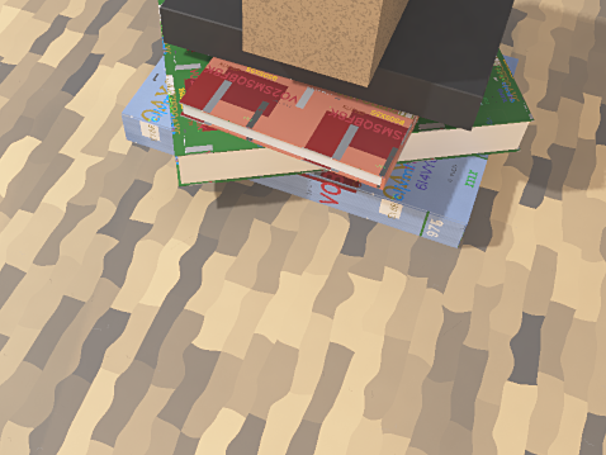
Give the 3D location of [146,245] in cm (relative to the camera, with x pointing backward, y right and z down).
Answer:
(-47.5, -10.3, 1.2)

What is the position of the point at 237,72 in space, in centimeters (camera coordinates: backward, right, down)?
(-47.6, -4.3, -10.0)

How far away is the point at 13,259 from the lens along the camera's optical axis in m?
0.462

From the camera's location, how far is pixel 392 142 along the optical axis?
1.467ft

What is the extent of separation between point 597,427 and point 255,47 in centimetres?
29.7

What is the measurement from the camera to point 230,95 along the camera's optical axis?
0.463 meters

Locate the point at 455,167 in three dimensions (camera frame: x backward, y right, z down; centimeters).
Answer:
(-49.4, 10.2, -4.0)

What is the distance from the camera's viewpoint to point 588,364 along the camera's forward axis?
1.453 ft

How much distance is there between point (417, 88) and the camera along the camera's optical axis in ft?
1.455

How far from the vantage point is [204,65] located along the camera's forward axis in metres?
0.496

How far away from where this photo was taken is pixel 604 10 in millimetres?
646

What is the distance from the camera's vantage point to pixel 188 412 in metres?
0.409

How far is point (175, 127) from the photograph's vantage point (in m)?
0.461
